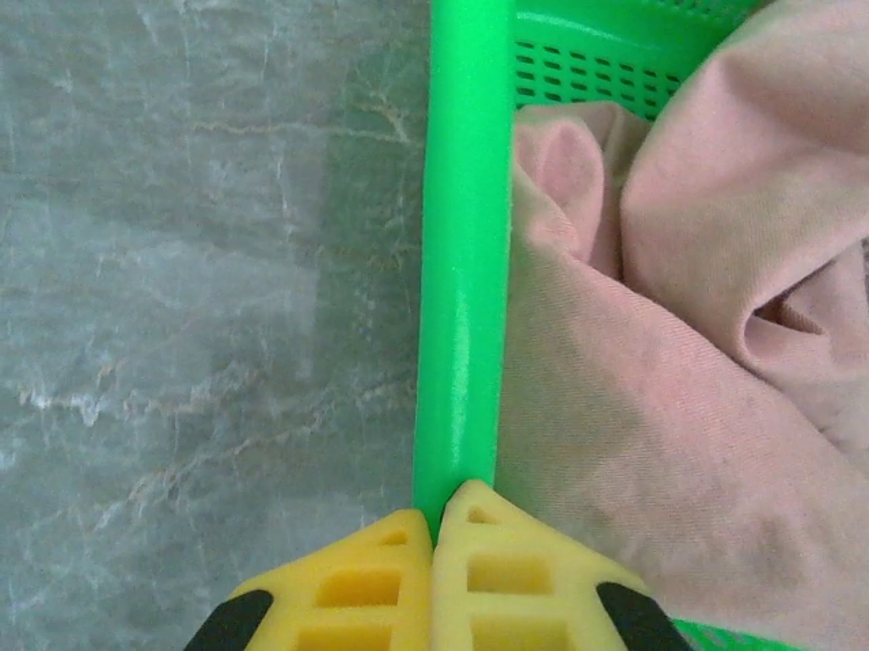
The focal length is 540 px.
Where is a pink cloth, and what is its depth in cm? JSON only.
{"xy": [686, 399], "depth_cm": 11.3}
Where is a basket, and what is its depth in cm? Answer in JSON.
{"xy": [505, 54], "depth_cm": 10.1}
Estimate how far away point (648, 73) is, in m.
0.212
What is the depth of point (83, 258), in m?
0.160
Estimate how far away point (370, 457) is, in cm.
18.6
